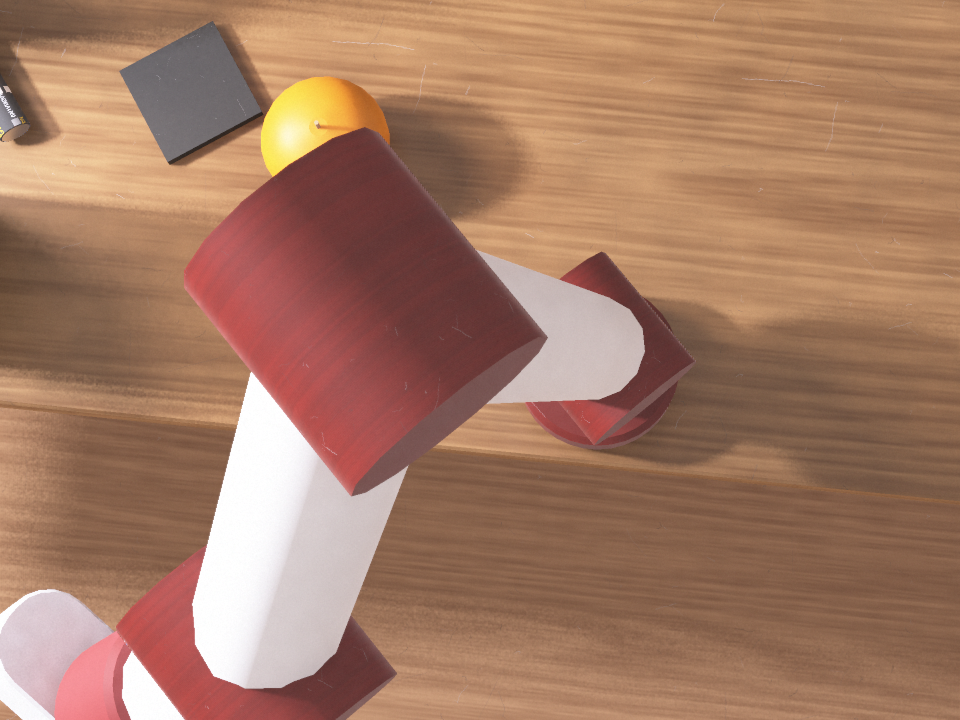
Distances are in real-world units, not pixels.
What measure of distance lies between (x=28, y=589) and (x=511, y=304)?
1.564 m

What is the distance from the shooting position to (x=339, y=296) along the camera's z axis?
1.877 feet

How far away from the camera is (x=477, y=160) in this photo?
1.270 meters

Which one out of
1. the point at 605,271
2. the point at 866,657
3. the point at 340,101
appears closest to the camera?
the point at 605,271

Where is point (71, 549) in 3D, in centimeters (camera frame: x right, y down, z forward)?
(-41.1, 19.1, 206.8)

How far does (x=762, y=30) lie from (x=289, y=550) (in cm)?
70.3

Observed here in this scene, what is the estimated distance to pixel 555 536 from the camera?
80.69 inches

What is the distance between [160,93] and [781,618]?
99.6 cm

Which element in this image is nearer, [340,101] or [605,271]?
[605,271]

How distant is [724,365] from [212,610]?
581 millimetres

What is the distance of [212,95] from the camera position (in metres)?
1.274

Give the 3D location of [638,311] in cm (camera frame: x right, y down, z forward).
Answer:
(8.7, -2.7, 113.0)

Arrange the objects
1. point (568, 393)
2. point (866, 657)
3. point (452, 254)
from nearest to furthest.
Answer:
point (452, 254) → point (568, 393) → point (866, 657)

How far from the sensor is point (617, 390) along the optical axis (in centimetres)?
109.8

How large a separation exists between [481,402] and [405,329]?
2.51 inches

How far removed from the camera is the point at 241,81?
1275 mm

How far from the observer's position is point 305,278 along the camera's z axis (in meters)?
0.573

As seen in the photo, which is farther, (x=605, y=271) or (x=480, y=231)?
(x=480, y=231)

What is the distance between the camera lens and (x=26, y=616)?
0.889 metres

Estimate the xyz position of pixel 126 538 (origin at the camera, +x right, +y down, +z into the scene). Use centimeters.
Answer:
(-35.5, 17.9, 206.7)

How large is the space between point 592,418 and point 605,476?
0.934 metres

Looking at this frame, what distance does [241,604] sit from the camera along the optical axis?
707mm
